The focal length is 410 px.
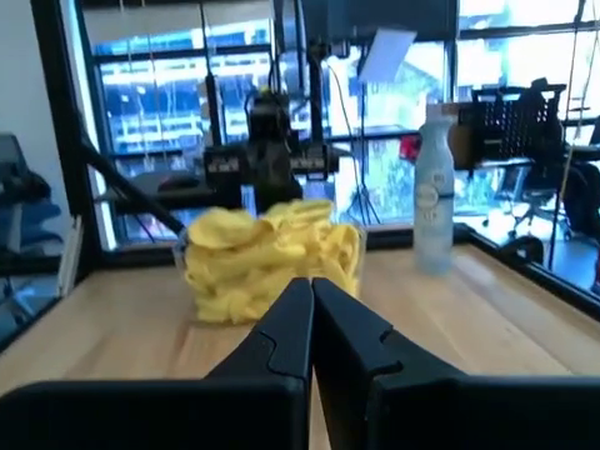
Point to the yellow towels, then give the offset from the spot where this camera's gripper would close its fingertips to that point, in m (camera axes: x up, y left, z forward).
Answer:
[269,255], offset (-0.019, 0.043, 0.394)

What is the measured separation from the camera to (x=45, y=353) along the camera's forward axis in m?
0.481

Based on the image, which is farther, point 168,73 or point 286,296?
point 168,73

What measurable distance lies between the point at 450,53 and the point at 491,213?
1482mm

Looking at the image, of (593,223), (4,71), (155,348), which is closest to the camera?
(155,348)

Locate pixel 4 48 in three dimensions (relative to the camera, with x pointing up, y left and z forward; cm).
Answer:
(129.3, 216.0, 281.1)

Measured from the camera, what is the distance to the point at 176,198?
1169mm

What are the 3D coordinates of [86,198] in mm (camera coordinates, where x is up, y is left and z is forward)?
(49, 386, 710)

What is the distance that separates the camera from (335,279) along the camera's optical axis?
52.2cm

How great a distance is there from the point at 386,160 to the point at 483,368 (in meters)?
3.491

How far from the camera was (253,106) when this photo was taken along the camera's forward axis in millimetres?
590

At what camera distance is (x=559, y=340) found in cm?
46.5

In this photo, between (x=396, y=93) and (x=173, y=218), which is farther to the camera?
(x=396, y=93)

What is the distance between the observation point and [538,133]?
2532 millimetres

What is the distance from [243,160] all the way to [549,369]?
445 mm

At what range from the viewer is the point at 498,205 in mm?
3338

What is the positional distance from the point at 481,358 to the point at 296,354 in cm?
43.8

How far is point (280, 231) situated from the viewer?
1.690 feet
